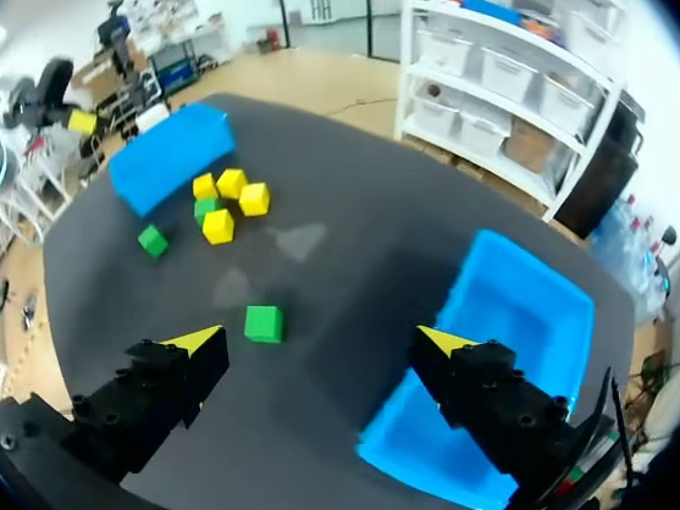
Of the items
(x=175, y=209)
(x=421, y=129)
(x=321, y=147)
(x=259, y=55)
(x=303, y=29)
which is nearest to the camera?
(x=175, y=209)

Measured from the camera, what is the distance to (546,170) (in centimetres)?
116.2

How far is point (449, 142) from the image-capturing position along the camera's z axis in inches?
52.41

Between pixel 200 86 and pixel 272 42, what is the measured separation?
152.2 cm

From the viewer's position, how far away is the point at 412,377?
0.539 ft

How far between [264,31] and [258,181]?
490.0 centimetres

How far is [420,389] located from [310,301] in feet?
0.475

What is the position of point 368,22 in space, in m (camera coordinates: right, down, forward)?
(0.406, -2.976, 2.293)

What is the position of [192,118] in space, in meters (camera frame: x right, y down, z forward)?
(-0.318, -0.292, 0.434)

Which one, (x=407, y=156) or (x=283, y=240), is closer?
(x=283, y=240)

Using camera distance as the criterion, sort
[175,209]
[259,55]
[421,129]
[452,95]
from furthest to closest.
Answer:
[259,55] > [421,129] > [452,95] > [175,209]

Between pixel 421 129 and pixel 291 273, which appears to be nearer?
pixel 291 273

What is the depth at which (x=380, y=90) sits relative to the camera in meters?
2.024

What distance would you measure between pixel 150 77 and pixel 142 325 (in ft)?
13.812

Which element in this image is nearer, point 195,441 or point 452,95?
point 195,441

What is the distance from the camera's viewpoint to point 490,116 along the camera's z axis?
3.639 ft

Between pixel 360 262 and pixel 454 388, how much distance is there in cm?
22.5

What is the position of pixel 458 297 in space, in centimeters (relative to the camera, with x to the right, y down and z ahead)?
(9.8, 3.6, 19.6)

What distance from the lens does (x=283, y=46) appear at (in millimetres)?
3237

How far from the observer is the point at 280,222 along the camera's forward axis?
1.070ft

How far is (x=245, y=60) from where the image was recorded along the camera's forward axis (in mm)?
3038

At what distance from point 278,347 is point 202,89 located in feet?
11.914

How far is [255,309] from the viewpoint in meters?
0.234
